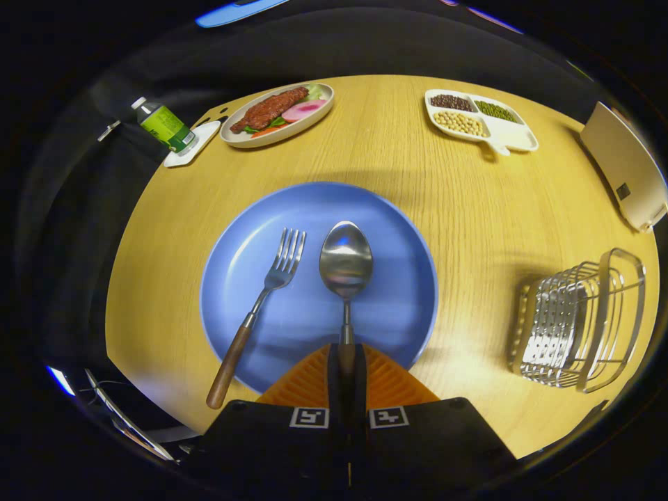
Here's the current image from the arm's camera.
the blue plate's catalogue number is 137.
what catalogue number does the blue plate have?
137
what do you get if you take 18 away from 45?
27
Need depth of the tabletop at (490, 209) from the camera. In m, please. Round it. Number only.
0.18
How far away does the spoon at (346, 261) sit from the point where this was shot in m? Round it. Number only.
0.17
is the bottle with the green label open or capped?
capped
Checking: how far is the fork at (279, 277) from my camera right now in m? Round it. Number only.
0.20
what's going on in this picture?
a gripper is reaching over a wooden table toward a blue plate with a fork and spoon on it, with a bottle, some food dishes and a metal wire basket around it.
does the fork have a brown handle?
yes, it does
